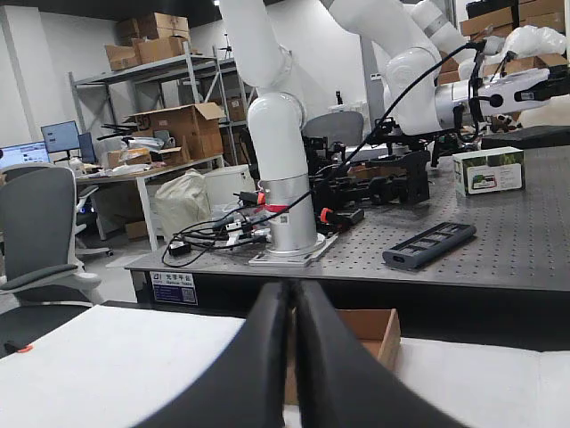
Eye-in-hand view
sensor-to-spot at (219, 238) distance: 1.020 meters
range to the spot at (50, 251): 1.687 meters
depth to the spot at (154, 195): 3.888 meters
